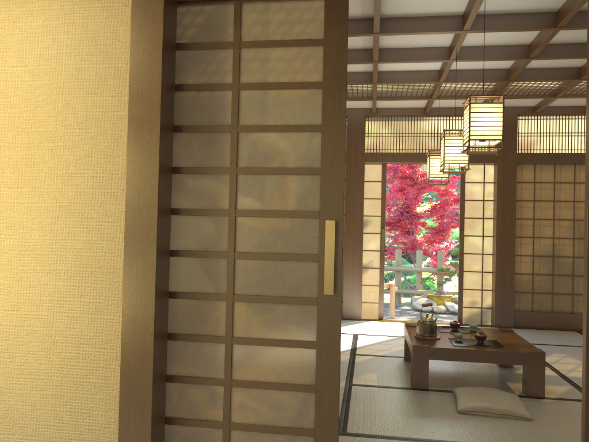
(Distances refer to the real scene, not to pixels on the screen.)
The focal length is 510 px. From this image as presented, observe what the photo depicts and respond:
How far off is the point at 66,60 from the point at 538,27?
141 inches

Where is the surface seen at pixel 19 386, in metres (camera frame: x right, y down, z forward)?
(-1.17, 0.70, 2.17)

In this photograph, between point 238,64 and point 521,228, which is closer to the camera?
point 238,64

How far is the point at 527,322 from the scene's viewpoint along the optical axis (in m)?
6.87

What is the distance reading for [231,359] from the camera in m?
2.16

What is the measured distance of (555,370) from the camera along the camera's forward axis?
472 centimetres

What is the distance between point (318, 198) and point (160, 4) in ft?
3.32

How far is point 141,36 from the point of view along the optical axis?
81.3 inches

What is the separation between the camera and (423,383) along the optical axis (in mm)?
4050

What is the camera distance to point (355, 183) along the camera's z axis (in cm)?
721

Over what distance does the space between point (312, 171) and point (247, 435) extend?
3.75 feet

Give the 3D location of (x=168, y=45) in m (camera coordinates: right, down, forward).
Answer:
(-0.52, -0.72, 2.10)

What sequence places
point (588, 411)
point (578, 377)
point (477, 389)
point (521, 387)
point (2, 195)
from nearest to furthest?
point (588, 411), point (2, 195), point (477, 389), point (521, 387), point (578, 377)

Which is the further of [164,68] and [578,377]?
[578,377]

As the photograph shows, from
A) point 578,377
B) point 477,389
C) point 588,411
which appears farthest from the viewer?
point 578,377

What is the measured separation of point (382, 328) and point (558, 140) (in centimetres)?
350

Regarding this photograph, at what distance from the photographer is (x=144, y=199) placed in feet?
6.72

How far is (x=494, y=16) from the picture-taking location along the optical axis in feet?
13.5

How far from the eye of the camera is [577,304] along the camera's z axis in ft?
22.4

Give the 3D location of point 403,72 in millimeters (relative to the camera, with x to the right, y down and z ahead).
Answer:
(1207, -1646, 5647)

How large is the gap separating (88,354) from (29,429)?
0.42 metres

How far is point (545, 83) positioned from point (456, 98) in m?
0.99
